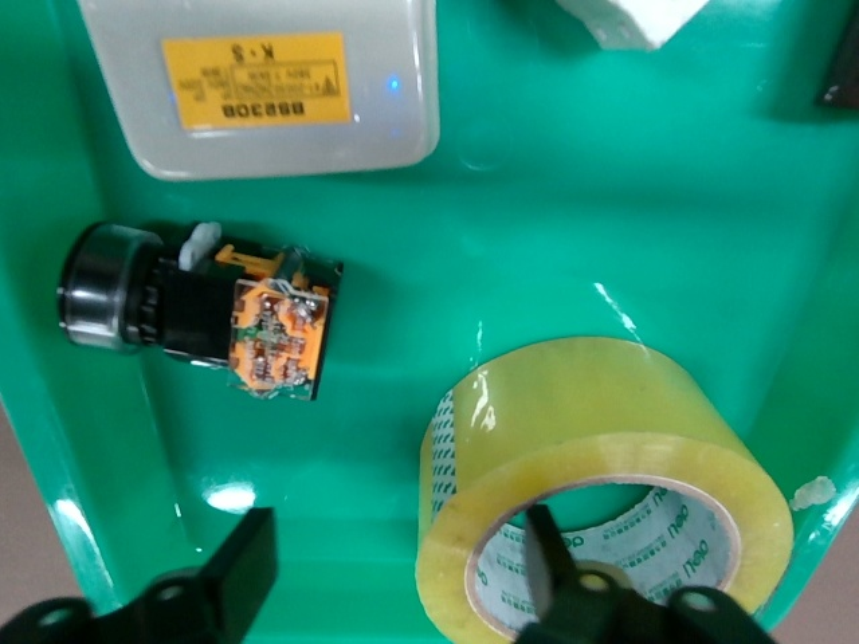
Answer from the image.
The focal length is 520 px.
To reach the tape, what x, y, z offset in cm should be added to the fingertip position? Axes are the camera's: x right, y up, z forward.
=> (5.1, 3.3, -3.2)
